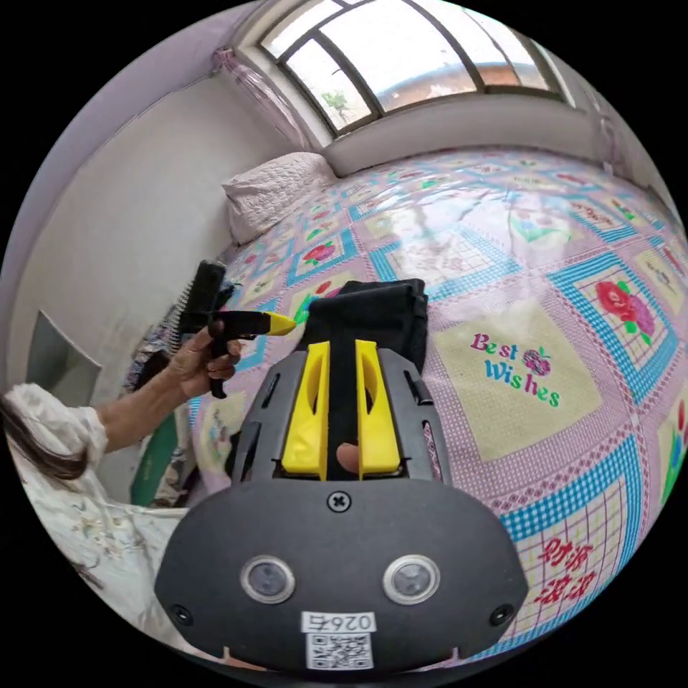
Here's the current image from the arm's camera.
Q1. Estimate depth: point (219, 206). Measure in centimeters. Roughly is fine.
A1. 110 centimeters

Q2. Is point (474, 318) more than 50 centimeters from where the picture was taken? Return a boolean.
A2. False

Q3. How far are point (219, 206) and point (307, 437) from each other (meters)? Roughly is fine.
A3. 1.76 meters

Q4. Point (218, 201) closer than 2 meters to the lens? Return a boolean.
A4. True

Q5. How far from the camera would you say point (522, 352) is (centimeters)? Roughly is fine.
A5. 16 centimeters

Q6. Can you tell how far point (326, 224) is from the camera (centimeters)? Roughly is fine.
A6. 62 centimeters

